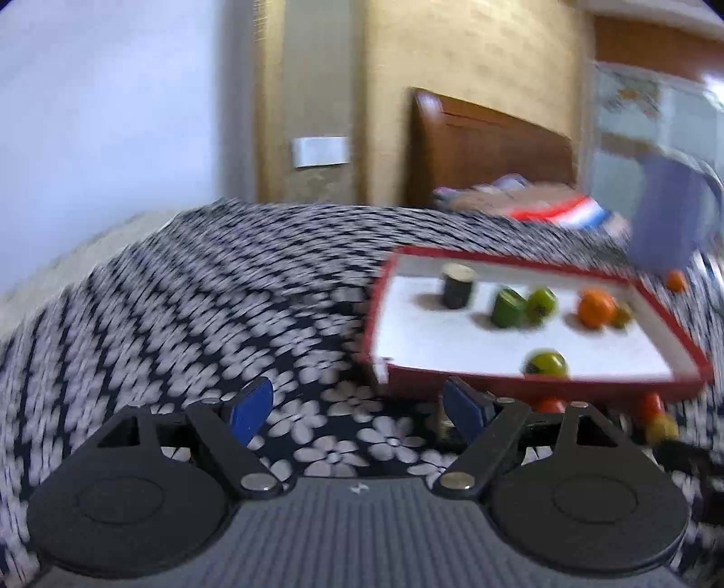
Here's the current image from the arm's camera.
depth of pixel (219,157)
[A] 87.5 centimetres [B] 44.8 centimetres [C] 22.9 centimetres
A

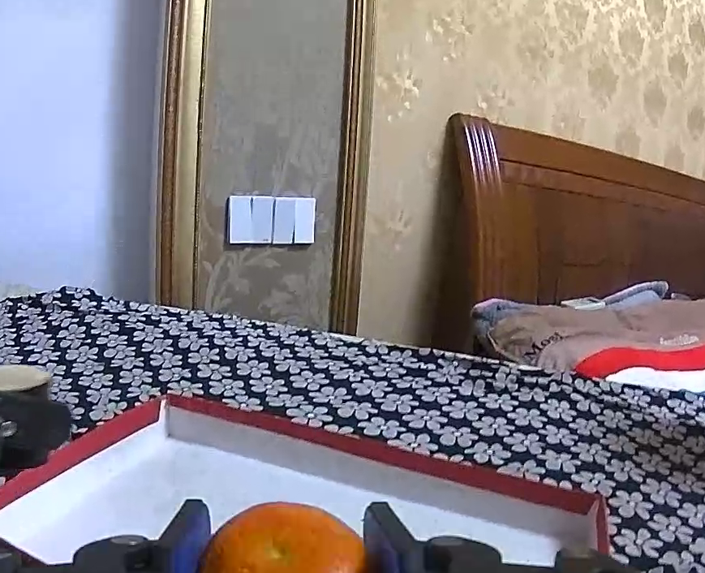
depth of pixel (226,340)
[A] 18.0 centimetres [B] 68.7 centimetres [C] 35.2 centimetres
B

